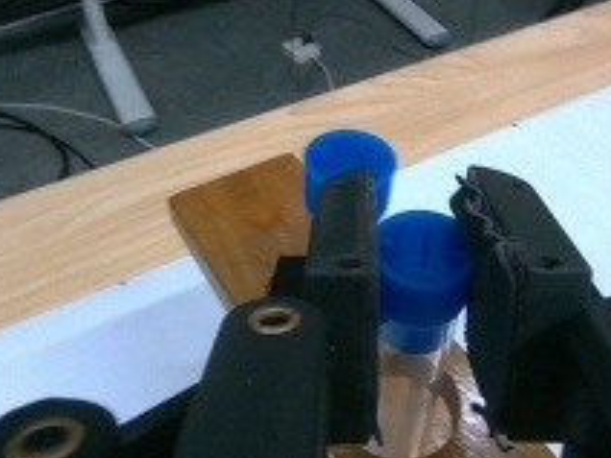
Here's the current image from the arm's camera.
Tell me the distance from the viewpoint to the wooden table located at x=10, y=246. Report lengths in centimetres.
29.7 centimetres.
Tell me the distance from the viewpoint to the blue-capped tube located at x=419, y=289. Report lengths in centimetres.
8.7 centimetres.
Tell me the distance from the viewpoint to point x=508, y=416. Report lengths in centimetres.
8.1 centimetres.
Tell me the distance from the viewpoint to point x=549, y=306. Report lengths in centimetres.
7.4 centimetres.
